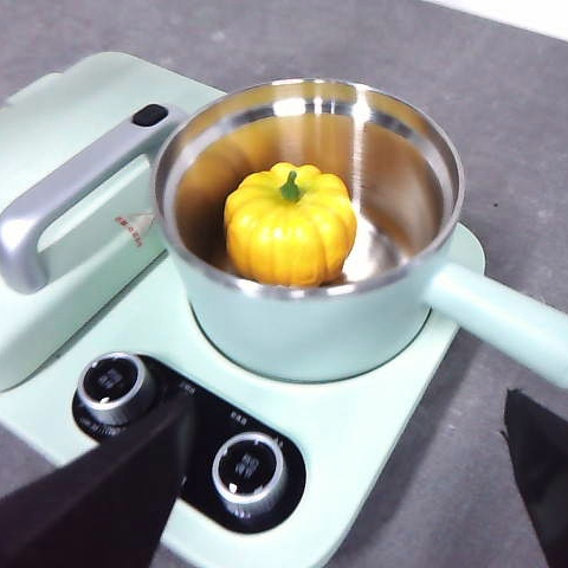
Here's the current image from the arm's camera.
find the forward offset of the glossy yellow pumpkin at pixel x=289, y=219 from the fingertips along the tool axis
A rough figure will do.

It's 19 centimetres.

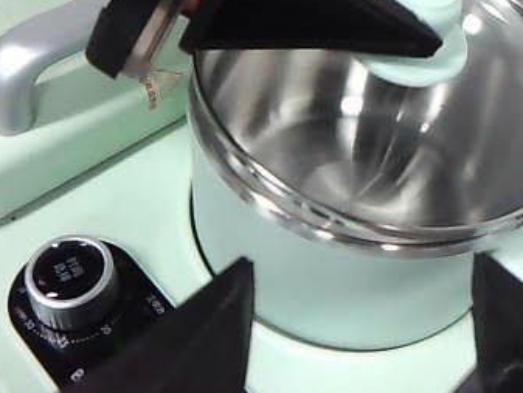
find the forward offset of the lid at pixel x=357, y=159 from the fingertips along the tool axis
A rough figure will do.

It's 19 centimetres.

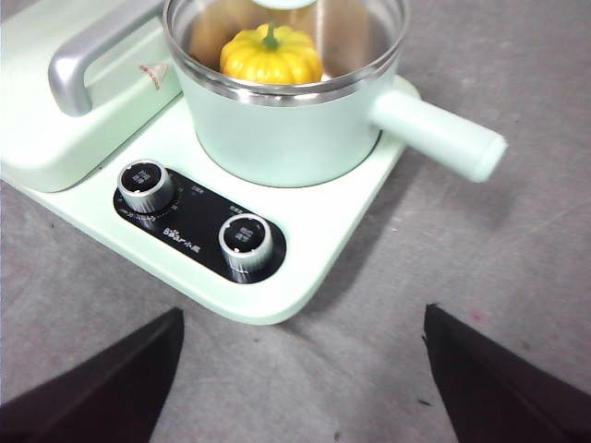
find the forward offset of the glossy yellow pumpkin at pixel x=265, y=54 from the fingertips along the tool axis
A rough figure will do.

It's 23 centimetres.

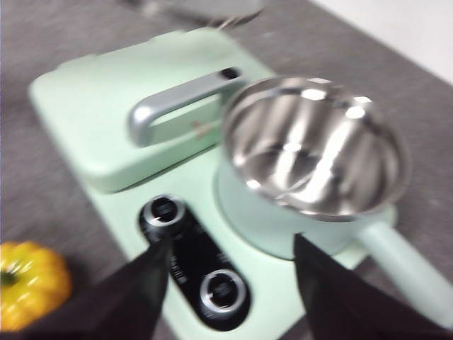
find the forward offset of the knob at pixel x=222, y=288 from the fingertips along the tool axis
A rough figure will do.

It's 9 centimetres.

